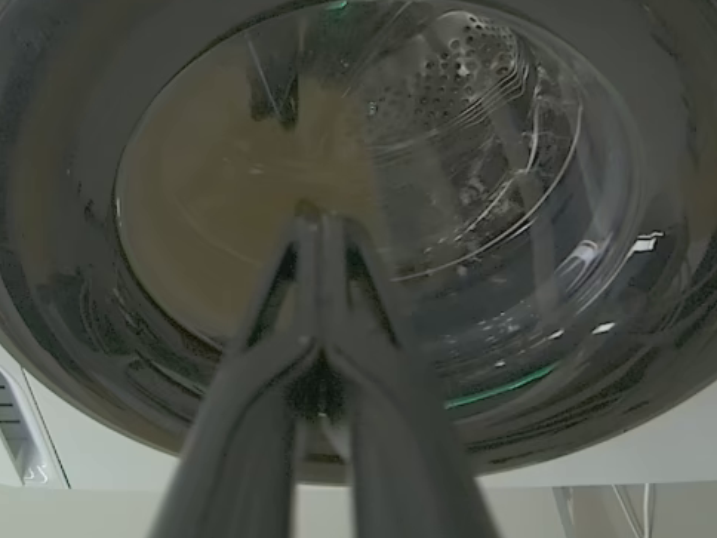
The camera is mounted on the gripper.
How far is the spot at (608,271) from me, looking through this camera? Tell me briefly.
Estimated at 18.5 in.
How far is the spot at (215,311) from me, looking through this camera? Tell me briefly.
Estimated at 19.3 in.
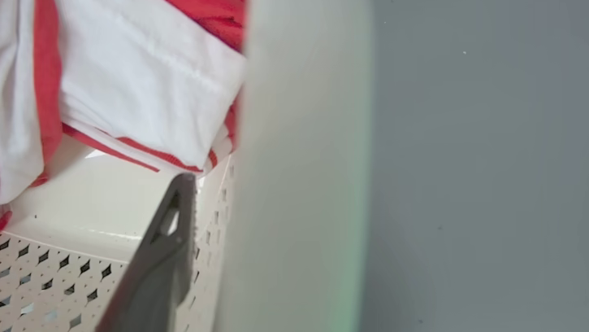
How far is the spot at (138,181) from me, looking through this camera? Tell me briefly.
Estimated at 8.0 in.
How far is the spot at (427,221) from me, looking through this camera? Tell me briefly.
Estimated at 10.3 in.
